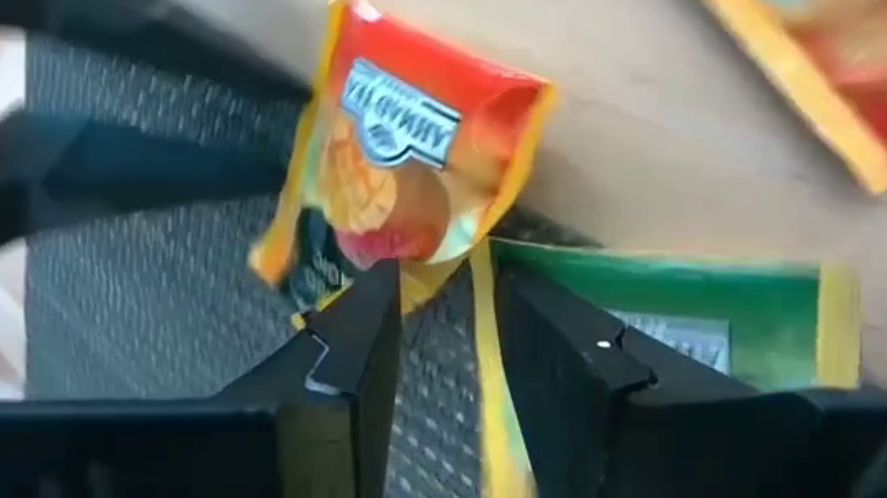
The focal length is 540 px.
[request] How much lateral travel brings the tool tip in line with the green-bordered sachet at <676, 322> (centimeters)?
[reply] 3.7 cm to the right.
